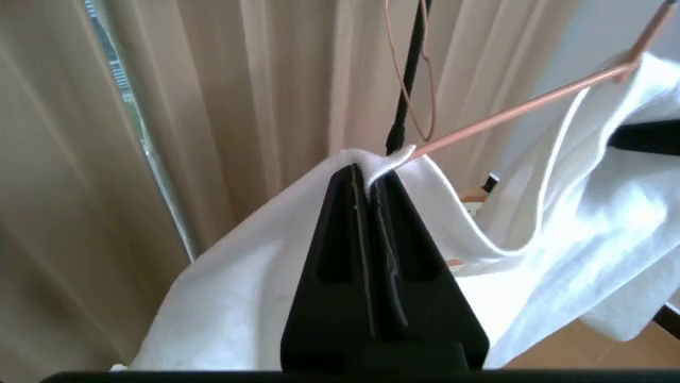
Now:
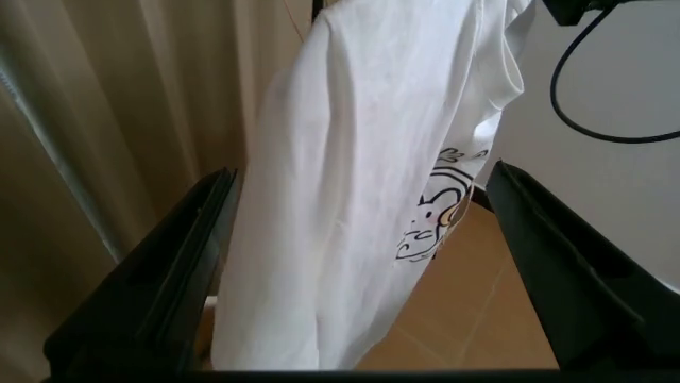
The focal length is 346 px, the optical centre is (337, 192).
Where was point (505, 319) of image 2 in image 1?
out of view
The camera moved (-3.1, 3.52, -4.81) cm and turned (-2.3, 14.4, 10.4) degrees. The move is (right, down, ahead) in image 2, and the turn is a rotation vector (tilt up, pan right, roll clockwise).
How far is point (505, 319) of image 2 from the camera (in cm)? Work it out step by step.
Same point in image 1: out of view, so can't triangulate
Estimated depth ≈ 136.0 cm
